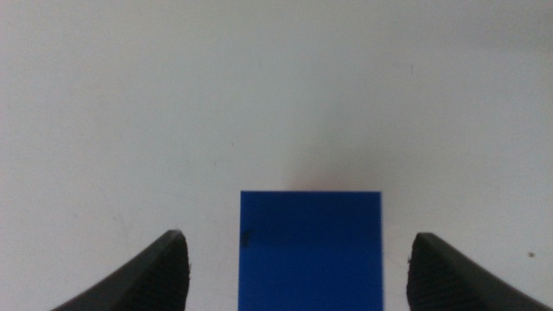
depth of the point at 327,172 26.2 cm.
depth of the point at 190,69 27.7 cm.
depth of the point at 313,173 26.3 cm.
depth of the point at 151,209 26.2 cm.
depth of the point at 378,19 27.8 cm.
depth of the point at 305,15 28.1 cm.
